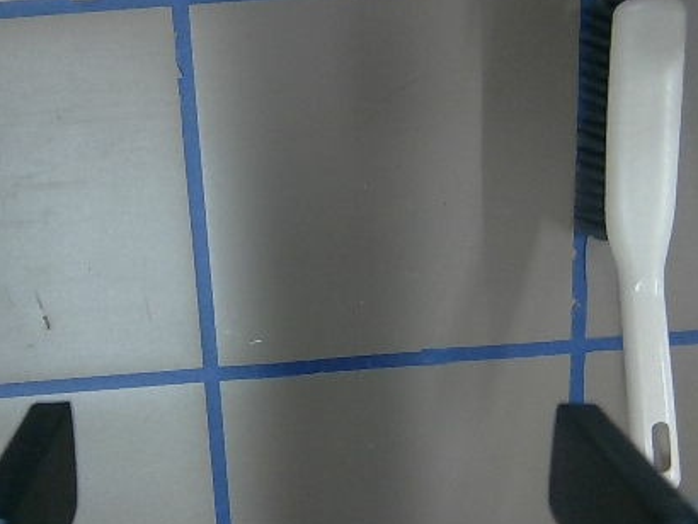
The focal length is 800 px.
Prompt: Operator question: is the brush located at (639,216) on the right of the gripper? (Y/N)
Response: Y

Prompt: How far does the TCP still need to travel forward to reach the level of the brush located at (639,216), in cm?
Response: 29.1 cm

